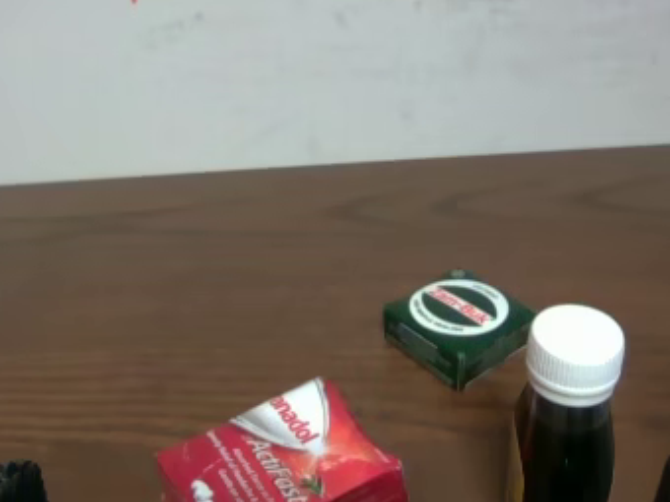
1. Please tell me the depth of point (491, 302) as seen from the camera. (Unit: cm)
approximately 36.4 cm
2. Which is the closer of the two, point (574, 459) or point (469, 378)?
point (574, 459)
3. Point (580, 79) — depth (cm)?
approximately 57.7 cm
